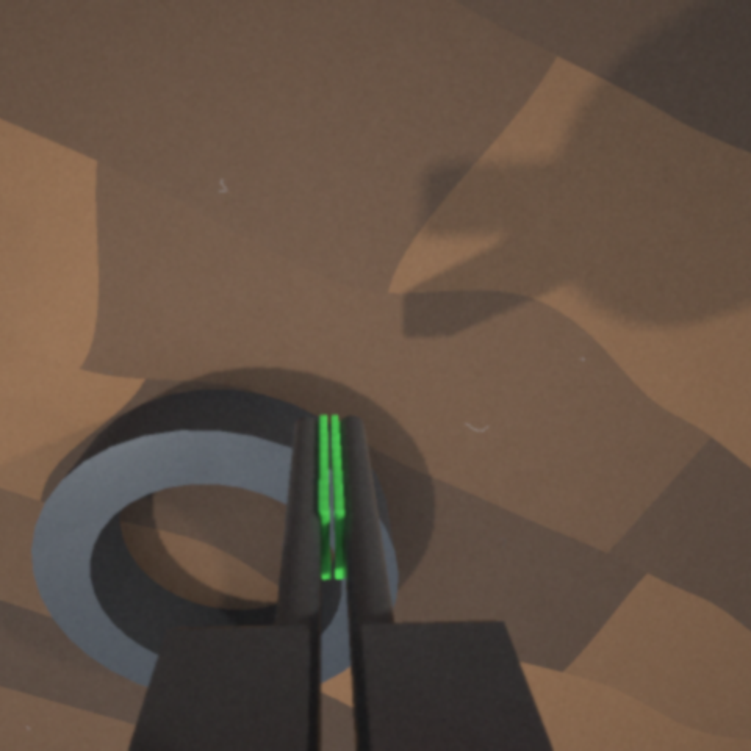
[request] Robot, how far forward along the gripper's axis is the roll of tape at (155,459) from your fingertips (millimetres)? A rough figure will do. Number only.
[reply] 21
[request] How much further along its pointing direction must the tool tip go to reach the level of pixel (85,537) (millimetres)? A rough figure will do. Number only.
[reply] 22
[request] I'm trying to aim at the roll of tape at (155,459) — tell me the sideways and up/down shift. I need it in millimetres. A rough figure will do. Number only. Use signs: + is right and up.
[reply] (-46, -18)
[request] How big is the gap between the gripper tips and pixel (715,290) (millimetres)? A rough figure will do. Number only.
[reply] 117
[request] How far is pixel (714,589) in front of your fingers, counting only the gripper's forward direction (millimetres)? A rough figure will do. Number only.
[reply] 44
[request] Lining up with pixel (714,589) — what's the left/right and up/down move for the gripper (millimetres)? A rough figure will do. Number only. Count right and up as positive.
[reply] (142, -90)
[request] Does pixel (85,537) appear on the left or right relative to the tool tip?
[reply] left
